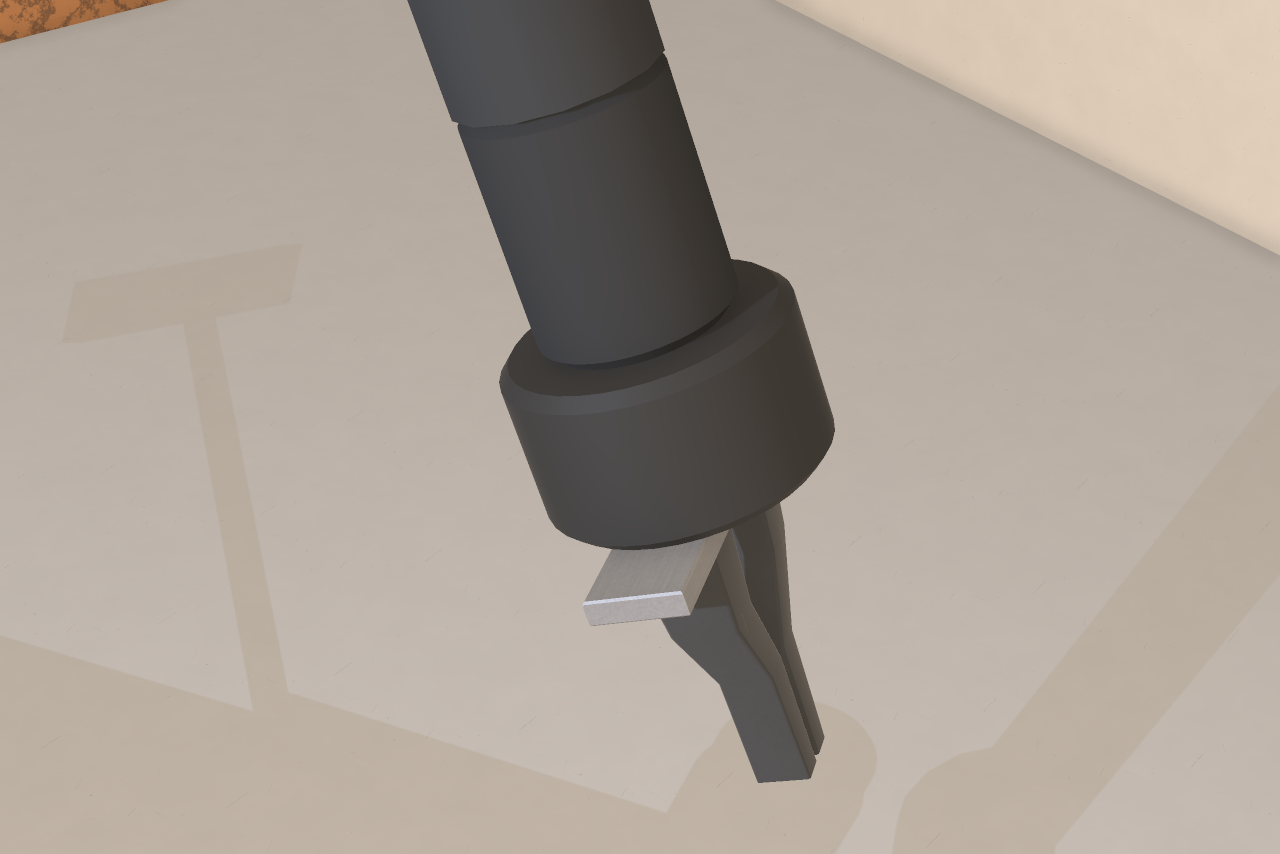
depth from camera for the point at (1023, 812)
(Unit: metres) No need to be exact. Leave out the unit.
2.4
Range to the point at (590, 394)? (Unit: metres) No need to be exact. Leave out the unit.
0.4
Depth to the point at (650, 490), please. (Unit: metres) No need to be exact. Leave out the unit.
0.5
